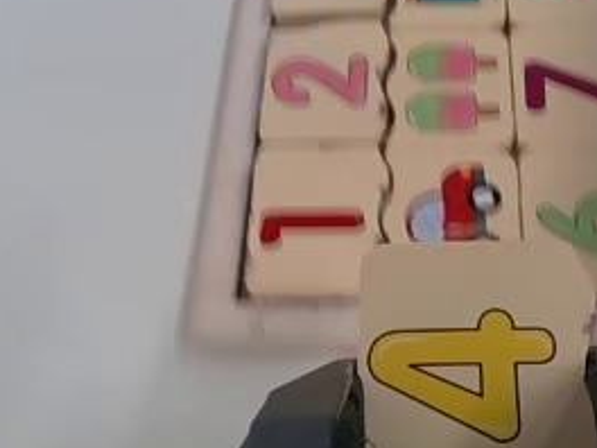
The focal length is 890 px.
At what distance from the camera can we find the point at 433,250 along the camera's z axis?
10.4 centimetres

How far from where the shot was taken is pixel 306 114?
0.196 meters

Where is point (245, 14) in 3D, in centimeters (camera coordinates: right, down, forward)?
(-1.2, -5.0, 22.0)

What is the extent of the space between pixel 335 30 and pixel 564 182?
0.212ft

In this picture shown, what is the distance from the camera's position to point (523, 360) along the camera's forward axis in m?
0.096

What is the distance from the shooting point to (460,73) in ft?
0.654

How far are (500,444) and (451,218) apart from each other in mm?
90

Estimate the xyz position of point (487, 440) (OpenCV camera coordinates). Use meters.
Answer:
(0.020, 0.023, 0.093)

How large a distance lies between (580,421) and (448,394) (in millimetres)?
15

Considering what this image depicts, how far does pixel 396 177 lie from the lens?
185mm

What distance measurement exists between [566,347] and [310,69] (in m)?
0.120

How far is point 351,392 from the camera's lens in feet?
0.302

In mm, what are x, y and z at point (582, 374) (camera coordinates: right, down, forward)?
(31, 17, 95)

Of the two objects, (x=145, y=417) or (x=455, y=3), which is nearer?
(x=145, y=417)

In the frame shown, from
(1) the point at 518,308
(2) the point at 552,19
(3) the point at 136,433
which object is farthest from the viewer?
(2) the point at 552,19

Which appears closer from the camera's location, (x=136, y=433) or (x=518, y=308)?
(x=518, y=308)

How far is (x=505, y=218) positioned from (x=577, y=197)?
0.016 meters

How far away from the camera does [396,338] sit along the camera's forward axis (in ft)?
0.325

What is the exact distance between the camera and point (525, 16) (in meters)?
0.207

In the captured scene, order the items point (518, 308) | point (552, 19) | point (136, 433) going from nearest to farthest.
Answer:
1. point (518, 308)
2. point (136, 433)
3. point (552, 19)

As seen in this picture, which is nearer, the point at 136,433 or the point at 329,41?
the point at 136,433

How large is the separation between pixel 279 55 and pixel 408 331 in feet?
0.392

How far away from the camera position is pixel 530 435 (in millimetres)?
93
